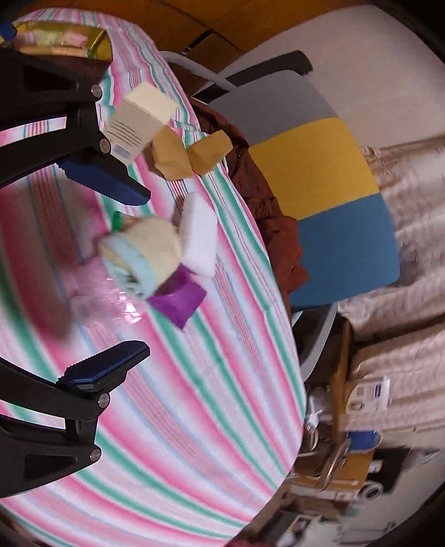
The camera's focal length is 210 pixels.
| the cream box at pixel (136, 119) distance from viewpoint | 15 centimetres. |
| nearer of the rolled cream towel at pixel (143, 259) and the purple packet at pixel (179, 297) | The rolled cream towel. |
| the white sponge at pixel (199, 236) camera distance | 23 centimetres. |
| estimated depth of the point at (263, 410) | 30 centimetres. |
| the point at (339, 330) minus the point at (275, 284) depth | 47 centimetres. |
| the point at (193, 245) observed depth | 22 centimetres. |
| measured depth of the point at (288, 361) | 36 centimetres. |
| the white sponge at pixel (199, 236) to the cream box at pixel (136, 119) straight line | 14 centimetres. |
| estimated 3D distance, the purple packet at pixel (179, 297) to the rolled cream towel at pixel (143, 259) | 8 centimetres. |
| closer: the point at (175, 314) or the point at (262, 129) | The point at (175, 314). |
